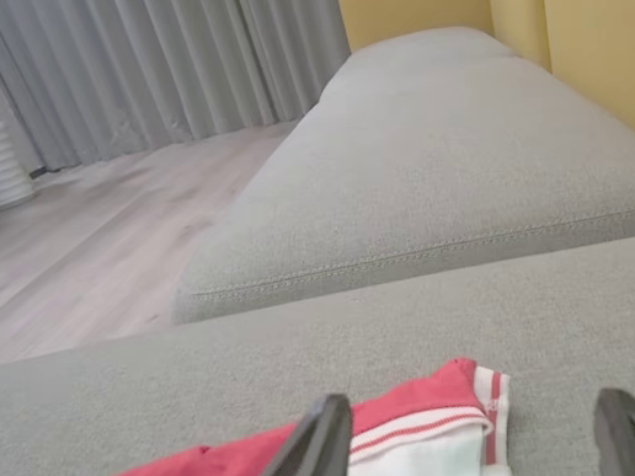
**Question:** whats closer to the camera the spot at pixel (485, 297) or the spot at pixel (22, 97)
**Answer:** the spot at pixel (485, 297)

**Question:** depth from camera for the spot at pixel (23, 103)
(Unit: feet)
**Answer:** 13.2 ft

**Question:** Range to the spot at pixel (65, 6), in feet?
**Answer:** 12.5 ft

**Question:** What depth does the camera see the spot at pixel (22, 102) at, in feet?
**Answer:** 13.2 ft

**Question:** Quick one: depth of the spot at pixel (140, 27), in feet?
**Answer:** 12.5 ft

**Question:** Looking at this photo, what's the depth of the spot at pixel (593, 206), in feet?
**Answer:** 1.8 ft

